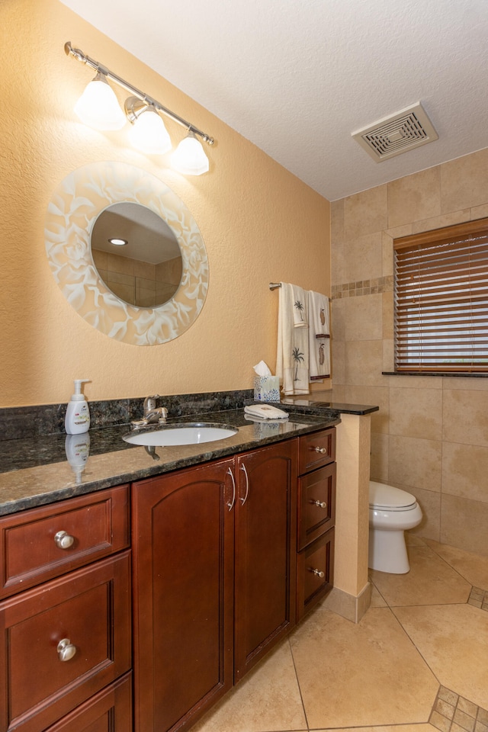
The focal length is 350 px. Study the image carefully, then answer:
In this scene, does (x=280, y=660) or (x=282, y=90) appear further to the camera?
(x=282, y=90)

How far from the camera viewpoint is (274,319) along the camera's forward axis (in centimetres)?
214

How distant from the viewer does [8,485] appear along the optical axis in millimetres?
690

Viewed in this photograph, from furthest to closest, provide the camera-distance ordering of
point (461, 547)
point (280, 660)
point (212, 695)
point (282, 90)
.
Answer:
1. point (461, 547)
2. point (282, 90)
3. point (280, 660)
4. point (212, 695)

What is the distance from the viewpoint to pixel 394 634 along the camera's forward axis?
1.49 metres

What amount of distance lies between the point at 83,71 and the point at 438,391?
2396 millimetres

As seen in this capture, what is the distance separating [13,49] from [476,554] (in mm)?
3152

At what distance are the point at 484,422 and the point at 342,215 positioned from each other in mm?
1734

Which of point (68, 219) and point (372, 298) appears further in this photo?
point (372, 298)

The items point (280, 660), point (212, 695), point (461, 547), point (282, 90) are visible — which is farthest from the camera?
point (461, 547)

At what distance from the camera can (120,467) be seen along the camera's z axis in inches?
32.6

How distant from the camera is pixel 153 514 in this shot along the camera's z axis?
0.86 m

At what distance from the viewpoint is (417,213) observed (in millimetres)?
2316

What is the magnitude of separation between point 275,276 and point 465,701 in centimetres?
202

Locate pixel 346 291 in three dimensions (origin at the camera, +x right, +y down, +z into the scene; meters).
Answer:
(0.78, -0.56, 2.64)

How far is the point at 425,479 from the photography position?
228 centimetres

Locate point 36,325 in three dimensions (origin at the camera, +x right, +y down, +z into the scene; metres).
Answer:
(-0.68, -0.13, 1.15)

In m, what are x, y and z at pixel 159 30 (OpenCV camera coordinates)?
(-0.32, -1.29, 1.34)

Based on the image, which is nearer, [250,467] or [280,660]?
[250,467]

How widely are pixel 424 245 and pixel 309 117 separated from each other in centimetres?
111

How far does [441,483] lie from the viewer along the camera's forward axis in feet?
7.27

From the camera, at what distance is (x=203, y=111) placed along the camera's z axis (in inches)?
67.8

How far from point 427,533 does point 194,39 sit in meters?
2.90
